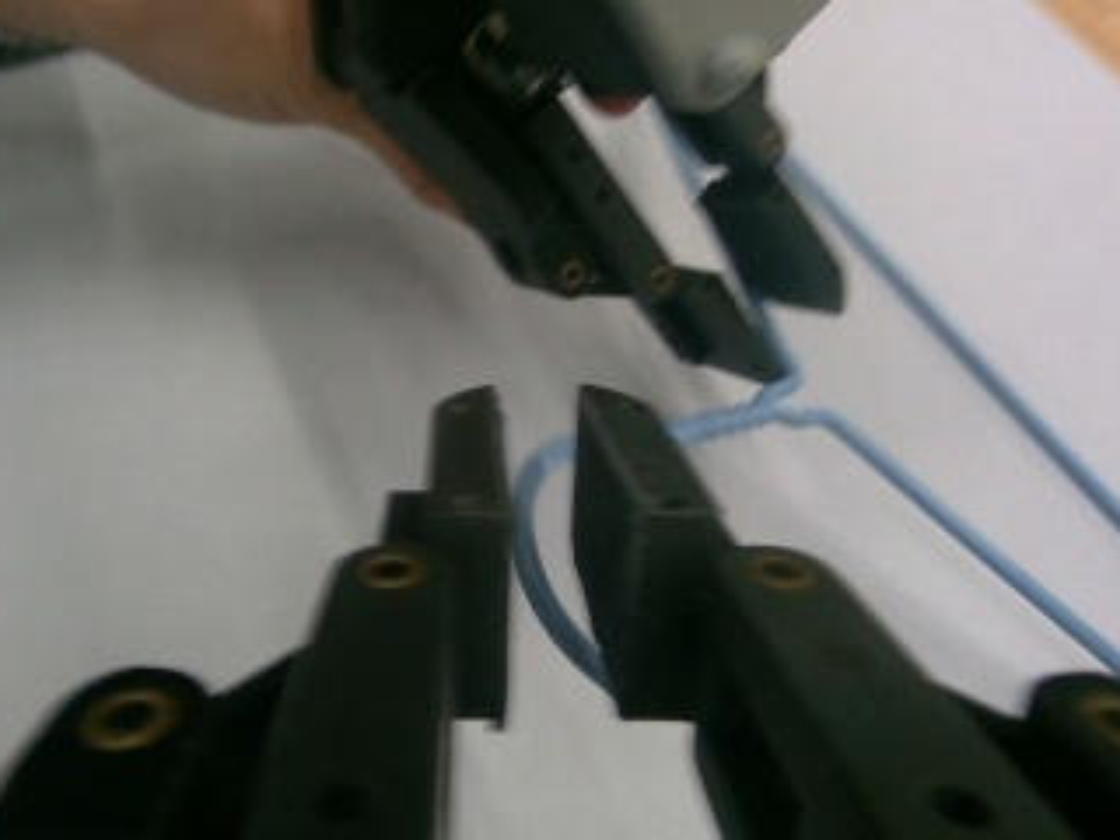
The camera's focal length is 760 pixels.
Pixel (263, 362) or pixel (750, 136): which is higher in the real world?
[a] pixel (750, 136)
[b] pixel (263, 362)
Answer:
[a] pixel (750, 136)
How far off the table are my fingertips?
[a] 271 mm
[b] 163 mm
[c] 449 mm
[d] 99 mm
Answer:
[d] 99 mm
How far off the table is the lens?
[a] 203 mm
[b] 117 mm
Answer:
[a] 203 mm
